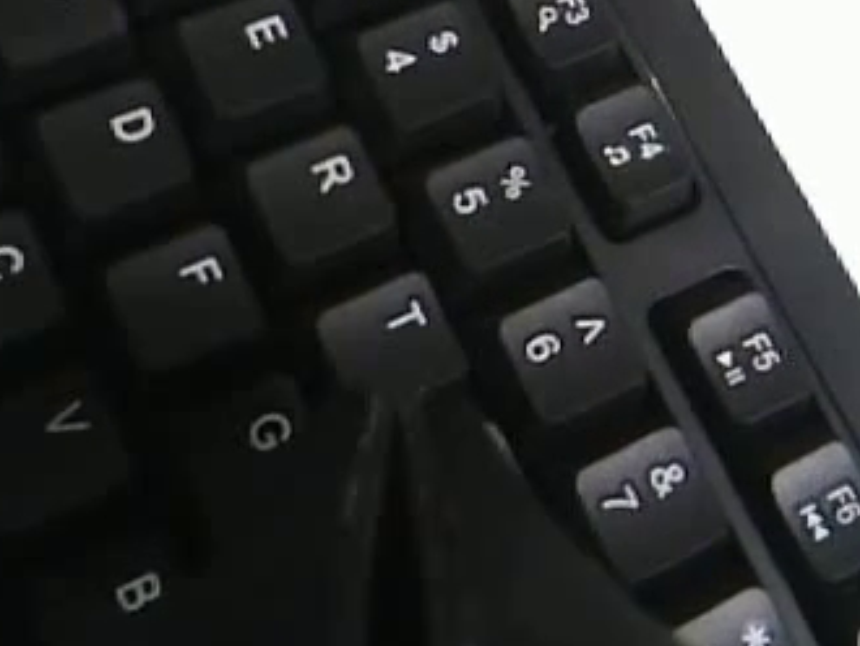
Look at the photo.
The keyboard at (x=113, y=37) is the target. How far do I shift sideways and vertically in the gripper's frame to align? left by 3.1 cm, then up by 3.9 cm
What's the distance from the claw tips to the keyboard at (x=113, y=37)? 6.7 cm
